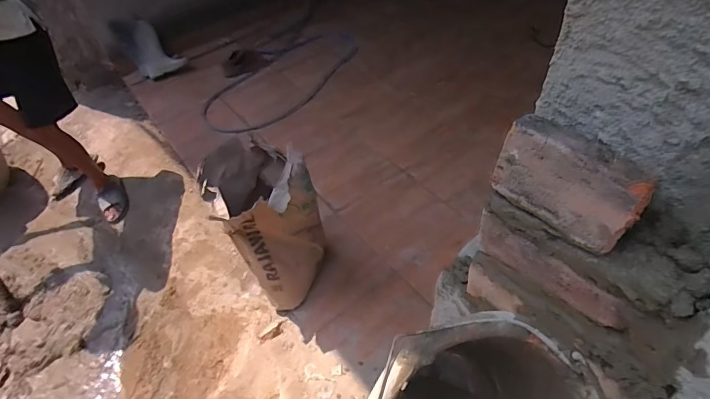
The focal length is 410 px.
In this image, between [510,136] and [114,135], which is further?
[114,135]

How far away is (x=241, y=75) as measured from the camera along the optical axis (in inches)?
88.55

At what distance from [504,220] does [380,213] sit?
1.21 meters

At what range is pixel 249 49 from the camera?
2.31 meters

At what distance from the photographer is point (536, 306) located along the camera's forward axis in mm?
538

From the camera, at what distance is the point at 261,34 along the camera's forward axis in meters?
2.35

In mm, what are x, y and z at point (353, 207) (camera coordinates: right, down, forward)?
(-8, 33, 1710)

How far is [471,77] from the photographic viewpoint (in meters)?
2.15

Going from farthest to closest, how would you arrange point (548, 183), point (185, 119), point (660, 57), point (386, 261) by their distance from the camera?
point (185, 119) > point (386, 261) > point (548, 183) > point (660, 57)

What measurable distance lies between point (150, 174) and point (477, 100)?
5.352 ft

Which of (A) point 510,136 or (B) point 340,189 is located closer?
(A) point 510,136

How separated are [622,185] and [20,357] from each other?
1.95 metres

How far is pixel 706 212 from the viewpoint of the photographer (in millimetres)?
374

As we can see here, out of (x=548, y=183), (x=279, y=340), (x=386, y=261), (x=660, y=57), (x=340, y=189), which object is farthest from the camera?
(x=340, y=189)

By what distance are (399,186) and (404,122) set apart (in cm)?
40.2

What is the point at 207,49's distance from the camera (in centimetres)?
228.9

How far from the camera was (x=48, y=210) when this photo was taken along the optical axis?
76.26 inches

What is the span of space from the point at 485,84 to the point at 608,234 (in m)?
1.86

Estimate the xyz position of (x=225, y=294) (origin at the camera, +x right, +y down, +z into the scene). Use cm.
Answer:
(-48.9, 35.9, 157.2)

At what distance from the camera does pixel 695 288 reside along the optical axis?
374 mm

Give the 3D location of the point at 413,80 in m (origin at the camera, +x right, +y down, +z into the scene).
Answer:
(0.310, -0.632, 2.198)

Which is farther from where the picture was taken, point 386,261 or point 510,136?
point 386,261

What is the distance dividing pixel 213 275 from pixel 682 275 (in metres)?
1.49
